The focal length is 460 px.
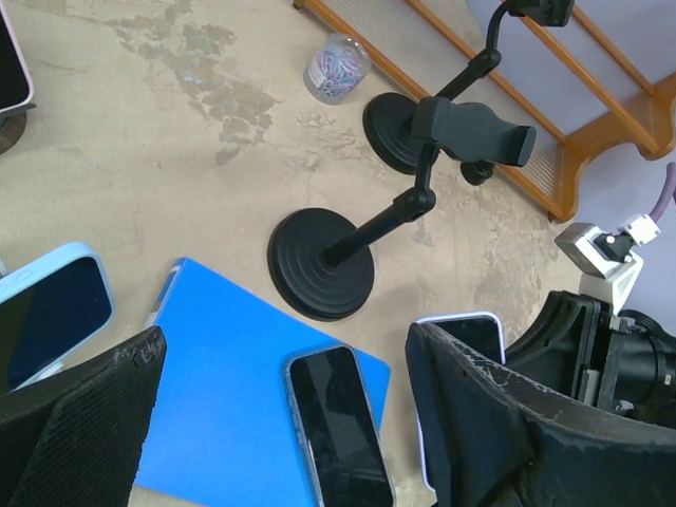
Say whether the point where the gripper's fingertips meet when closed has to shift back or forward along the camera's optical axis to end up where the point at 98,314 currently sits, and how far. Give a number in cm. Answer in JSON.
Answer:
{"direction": "forward", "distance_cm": 11.7}

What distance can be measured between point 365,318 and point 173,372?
0.198 meters

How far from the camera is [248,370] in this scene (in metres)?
0.358

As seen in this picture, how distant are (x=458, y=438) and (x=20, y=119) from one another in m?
0.382

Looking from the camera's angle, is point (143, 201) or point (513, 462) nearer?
point (513, 462)

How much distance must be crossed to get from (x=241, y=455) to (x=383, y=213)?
21.1 cm

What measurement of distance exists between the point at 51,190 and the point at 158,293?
11.2 cm

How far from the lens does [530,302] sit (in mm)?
608

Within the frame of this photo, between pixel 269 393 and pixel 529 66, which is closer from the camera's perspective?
pixel 269 393

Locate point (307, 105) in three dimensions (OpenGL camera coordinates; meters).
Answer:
(-0.035, 0.167, -0.513)

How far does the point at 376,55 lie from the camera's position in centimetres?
57.3

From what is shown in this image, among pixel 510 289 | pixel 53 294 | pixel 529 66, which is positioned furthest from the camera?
pixel 529 66

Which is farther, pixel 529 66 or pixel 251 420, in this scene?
pixel 529 66

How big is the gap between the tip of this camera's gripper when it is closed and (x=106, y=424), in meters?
0.062

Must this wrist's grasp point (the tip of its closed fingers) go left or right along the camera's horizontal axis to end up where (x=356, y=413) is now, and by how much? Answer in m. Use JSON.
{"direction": "right", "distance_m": 0.030}

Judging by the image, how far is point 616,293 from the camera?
35.6 centimetres

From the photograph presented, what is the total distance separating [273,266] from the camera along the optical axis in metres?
0.410

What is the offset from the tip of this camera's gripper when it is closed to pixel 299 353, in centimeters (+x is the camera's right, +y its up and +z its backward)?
(-1.9, -6.0, -24.3)

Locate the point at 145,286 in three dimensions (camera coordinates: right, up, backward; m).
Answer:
(-0.151, -0.026, -0.348)

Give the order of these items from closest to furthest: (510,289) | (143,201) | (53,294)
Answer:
(53,294) → (143,201) → (510,289)

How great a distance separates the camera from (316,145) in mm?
498

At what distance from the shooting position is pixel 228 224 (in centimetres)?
40.6

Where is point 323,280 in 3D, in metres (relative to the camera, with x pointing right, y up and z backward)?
(-0.014, -0.025, -0.425)

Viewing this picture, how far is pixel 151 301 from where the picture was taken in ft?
1.137

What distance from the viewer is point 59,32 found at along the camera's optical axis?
382mm

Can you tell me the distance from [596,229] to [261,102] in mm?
336

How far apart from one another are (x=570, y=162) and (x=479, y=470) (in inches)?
29.61
